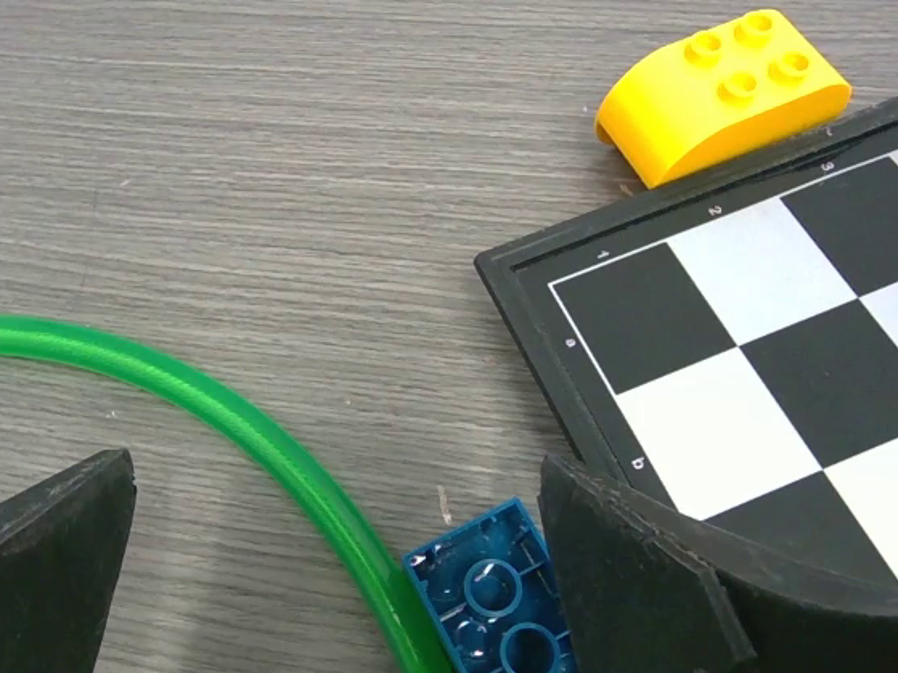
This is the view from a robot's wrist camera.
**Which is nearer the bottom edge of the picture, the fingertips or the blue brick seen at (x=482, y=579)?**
The blue brick seen at (x=482, y=579).

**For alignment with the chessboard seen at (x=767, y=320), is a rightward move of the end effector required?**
Yes.

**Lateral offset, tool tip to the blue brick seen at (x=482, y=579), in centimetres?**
Right 3.5 cm.

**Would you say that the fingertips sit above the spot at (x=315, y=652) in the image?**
Yes.

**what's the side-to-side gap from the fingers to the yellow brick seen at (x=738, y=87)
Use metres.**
Right 0.110 m.

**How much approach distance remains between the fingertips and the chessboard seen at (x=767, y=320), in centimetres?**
About 4.6 cm.

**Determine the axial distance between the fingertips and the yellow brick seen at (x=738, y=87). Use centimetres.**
About 10.2 cm.

